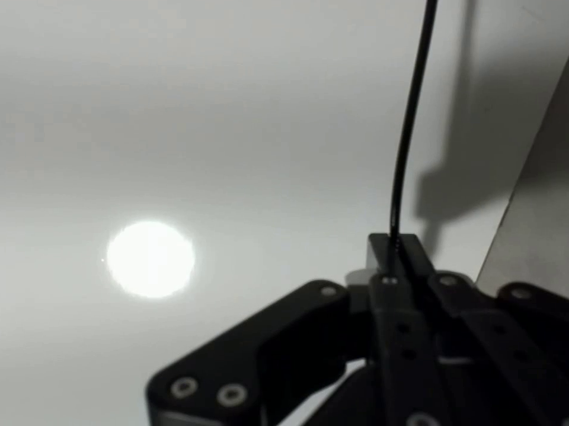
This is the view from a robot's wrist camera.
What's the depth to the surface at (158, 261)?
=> It's about 23.8 cm away.
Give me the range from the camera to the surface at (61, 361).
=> It's 27.0 cm away.
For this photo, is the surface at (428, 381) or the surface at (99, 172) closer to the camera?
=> the surface at (428, 381)
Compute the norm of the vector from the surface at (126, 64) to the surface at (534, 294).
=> My estimate is 19.1 cm.
